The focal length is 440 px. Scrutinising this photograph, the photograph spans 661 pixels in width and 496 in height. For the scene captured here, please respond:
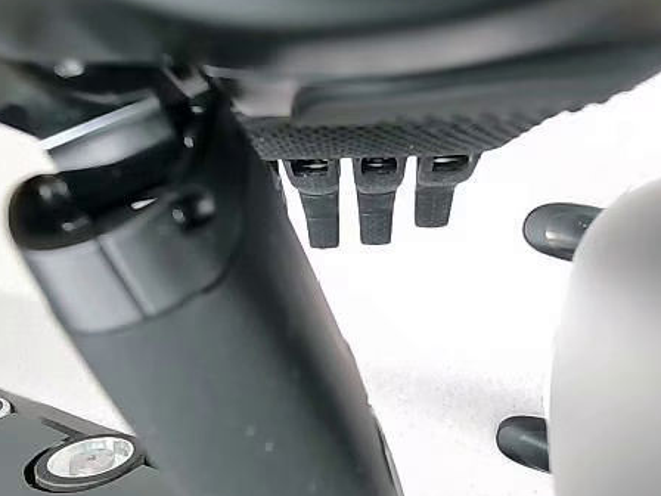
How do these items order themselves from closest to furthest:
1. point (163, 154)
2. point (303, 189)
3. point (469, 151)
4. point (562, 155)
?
1. point (163, 154)
2. point (469, 151)
3. point (303, 189)
4. point (562, 155)

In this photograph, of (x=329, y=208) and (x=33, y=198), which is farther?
(x=329, y=208)

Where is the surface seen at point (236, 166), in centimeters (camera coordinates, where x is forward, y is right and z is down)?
(6.2, -1.3, -1.1)

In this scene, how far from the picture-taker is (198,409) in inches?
2.53

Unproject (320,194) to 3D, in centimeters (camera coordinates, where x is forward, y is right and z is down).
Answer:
(14.3, -0.3, -1.7)

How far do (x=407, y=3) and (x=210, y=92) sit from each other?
0.088ft

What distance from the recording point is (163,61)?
56mm

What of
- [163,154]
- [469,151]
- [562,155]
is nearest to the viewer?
[163,154]

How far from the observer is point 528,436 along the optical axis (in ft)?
1.747

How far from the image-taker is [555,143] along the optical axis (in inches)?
21.28

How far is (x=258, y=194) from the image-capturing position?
6.6 centimetres

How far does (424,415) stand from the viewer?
0.603 metres

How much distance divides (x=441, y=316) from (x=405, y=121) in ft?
1.776

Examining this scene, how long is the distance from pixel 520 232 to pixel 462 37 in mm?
539

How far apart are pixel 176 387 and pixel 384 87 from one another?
0.174 ft

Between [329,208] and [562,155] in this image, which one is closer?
[329,208]

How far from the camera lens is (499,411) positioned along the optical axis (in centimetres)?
55.9

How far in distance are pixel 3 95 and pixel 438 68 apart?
5.6cm

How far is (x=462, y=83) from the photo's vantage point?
68 millimetres

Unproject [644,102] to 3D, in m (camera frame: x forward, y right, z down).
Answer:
(0.505, 0.340, -0.156)

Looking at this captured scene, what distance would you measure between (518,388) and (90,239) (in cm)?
59.1

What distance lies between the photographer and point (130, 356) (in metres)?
0.059

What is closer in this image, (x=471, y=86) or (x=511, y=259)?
(x=471, y=86)
